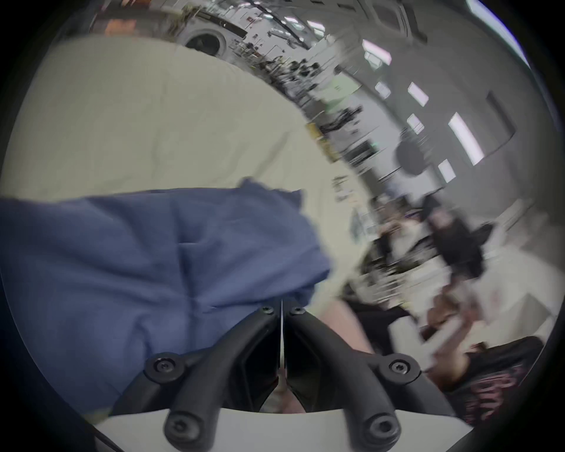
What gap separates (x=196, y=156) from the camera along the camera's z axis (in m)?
0.196

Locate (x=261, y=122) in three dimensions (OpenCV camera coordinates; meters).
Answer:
(-0.058, -0.287, 0.400)

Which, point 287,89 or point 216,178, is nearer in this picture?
point 216,178

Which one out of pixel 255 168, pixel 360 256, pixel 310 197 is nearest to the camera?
pixel 255 168

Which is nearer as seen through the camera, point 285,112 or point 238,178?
point 238,178

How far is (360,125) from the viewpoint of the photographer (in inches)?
163.92

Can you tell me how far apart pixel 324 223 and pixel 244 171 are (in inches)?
9.90

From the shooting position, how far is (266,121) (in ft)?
1.405

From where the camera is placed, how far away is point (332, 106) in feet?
13.549

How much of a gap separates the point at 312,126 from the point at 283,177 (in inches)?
28.23

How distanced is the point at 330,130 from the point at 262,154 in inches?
179.65

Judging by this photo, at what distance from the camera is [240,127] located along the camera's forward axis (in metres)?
0.308

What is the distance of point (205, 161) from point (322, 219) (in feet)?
1.017

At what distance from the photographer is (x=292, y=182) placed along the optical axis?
37.3cm

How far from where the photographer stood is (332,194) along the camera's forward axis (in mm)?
570

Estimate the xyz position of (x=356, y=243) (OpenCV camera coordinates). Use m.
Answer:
(0.264, 0.061, 0.560)

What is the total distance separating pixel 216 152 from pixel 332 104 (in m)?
5.613

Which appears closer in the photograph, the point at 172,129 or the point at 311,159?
the point at 172,129

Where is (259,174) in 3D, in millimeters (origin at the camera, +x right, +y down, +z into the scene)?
(-43, -92, 287)

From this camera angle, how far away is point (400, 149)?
2.934m

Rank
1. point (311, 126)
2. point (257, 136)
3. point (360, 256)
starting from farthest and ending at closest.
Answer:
point (311, 126) > point (360, 256) > point (257, 136)

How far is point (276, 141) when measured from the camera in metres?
0.408

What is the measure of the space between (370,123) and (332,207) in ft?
17.904
